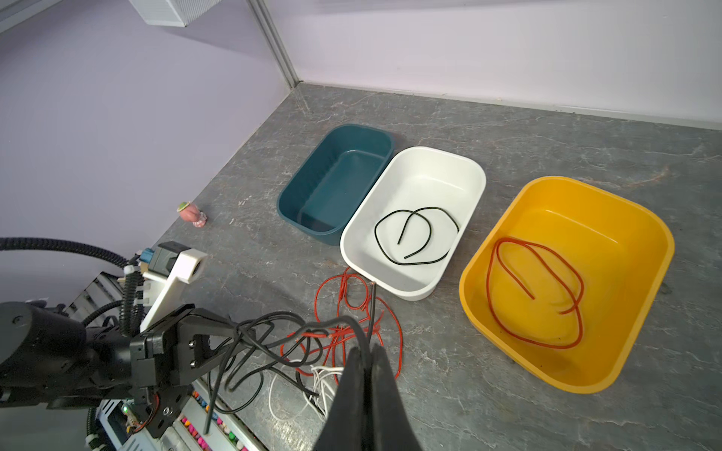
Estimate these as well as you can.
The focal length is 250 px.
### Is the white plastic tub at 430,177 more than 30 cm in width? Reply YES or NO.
NO

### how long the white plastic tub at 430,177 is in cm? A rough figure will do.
It comes to about 24 cm.

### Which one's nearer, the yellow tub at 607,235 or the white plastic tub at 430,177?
The yellow tub is nearer.

